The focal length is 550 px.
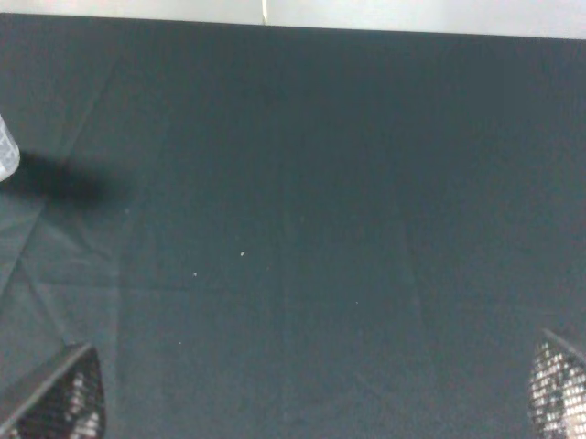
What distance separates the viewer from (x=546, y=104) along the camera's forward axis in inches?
22.15

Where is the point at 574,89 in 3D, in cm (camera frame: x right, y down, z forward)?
(29.5, -14.0, 58.0)

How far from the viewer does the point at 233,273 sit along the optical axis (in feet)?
1.409

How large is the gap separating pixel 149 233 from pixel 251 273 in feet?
0.310

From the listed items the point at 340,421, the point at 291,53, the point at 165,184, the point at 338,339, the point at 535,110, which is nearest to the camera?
the point at 340,421

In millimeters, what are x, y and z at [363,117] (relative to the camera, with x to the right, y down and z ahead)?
(73, -106, 551)

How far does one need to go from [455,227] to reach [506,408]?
0.153 m

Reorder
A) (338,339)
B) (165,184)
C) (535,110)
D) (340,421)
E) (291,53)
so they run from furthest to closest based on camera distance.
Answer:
(291,53), (535,110), (165,184), (338,339), (340,421)

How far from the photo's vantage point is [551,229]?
45.8 centimetres

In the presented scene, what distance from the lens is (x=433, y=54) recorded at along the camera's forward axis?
621mm

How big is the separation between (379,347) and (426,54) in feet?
1.219

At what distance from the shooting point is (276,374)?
377mm

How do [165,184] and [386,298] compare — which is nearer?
[386,298]

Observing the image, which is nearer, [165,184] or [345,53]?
[165,184]

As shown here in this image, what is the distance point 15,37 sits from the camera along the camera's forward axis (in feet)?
2.084

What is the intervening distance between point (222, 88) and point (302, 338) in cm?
30.4

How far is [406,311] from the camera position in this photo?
1.338 feet

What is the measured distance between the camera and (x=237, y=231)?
1.497 ft

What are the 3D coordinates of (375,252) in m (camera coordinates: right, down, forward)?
(0.068, 0.024, 0.442)

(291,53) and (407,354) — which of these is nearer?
(407,354)

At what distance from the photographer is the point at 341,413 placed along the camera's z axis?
35.9cm

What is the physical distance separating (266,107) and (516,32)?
31.3 cm

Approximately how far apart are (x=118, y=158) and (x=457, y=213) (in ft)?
1.009
